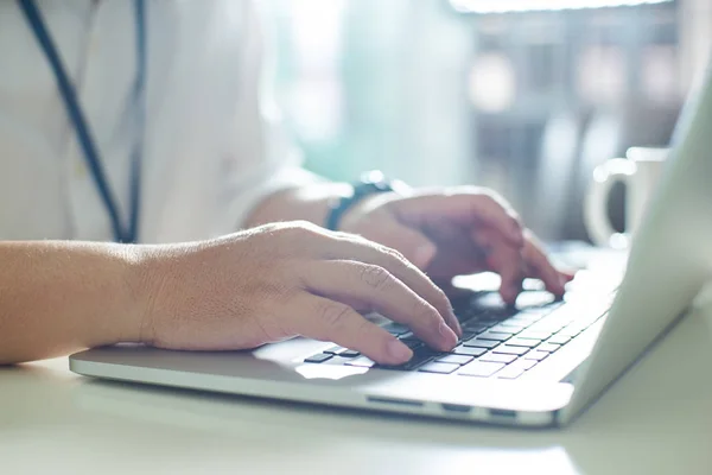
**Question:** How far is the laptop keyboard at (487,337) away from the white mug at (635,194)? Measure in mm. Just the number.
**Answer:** 456

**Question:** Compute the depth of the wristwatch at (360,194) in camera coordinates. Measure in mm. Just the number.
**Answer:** 985

